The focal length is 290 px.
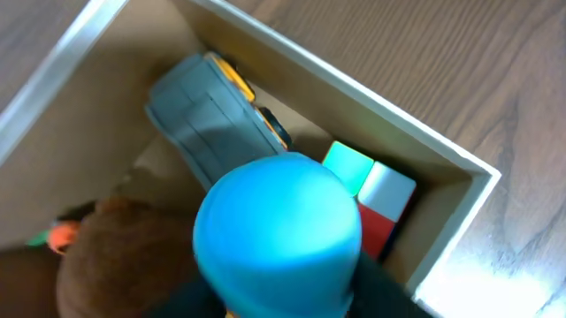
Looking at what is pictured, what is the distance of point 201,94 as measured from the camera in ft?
0.480

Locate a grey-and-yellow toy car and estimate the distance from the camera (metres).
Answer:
[212, 111], 0.148 metres

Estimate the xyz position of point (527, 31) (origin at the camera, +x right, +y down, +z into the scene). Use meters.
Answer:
(0.178, -0.094, 0.209)

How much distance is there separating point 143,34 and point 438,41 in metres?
0.204

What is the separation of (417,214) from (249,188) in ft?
0.335

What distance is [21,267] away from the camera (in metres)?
0.166

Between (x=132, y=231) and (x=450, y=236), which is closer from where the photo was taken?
(x=450, y=236)

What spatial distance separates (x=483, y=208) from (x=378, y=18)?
161 millimetres

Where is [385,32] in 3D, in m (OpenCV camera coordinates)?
(0.078, -0.100, 0.223)

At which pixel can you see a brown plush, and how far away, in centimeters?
(116, 252), 14.5 centimeters

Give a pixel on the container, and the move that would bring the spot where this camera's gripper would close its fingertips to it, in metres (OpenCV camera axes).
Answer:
(416, 145), offset (0.055, -0.040, 0.022)

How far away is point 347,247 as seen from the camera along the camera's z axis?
0.075m

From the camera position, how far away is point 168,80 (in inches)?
6.05

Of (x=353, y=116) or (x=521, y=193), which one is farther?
(x=521, y=193)

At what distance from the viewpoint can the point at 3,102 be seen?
0.842ft

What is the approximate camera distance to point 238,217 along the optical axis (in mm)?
73

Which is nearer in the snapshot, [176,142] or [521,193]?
[176,142]

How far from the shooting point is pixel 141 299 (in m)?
0.132

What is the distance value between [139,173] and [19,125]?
0.094 m

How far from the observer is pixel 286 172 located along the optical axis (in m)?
0.079
